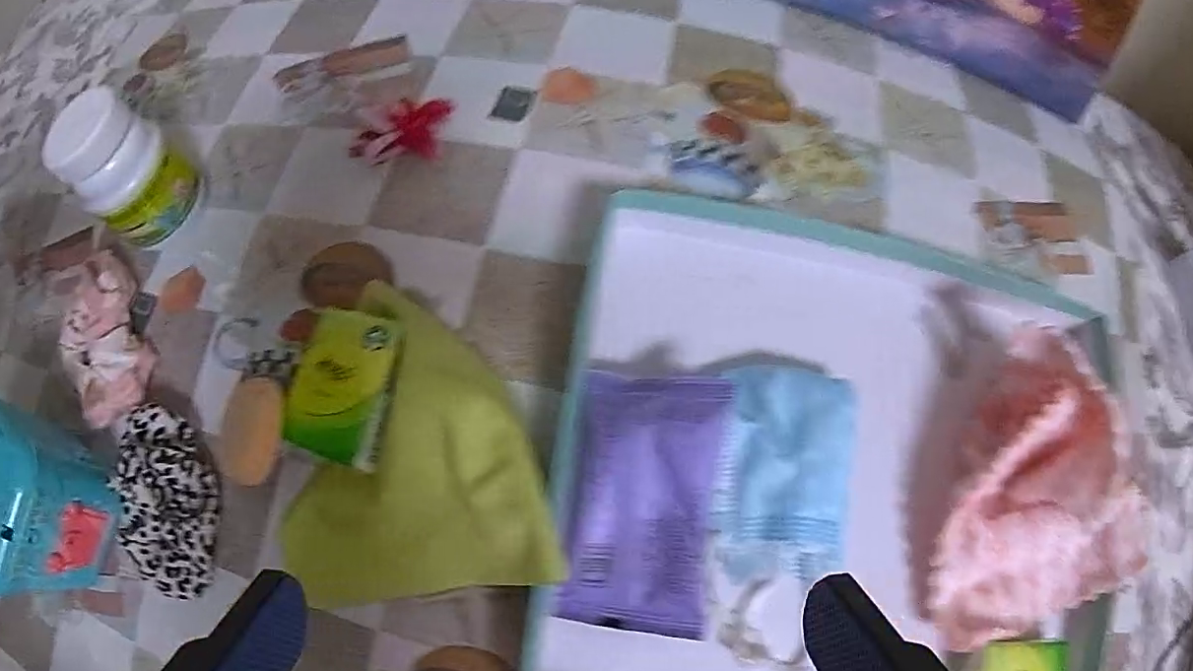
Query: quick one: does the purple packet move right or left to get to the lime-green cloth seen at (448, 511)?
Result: left
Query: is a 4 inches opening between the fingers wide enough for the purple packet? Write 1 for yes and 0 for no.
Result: 1
